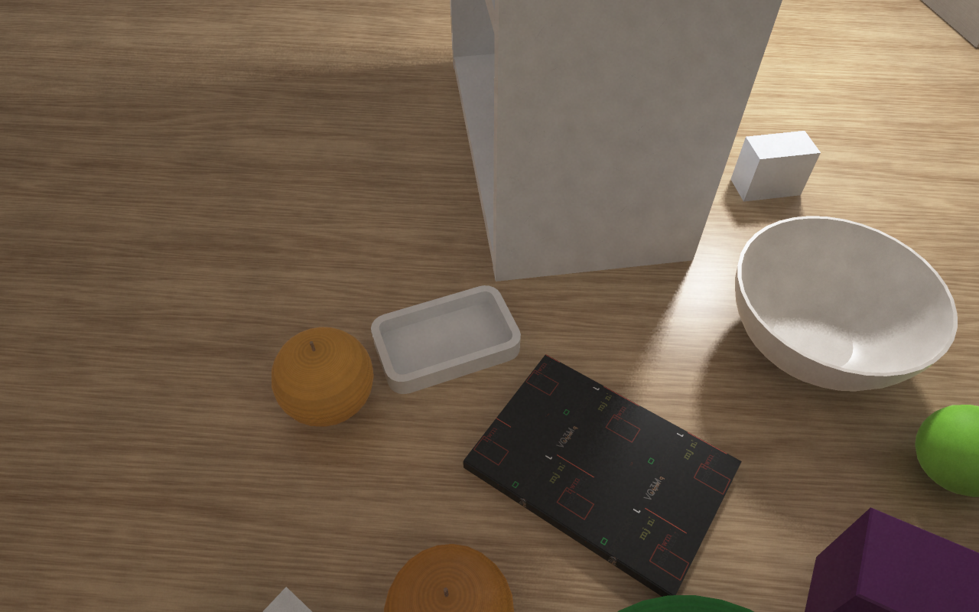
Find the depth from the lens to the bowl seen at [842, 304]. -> 64 cm
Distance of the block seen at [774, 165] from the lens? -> 71 cm
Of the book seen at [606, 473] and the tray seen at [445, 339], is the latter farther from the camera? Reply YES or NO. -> YES
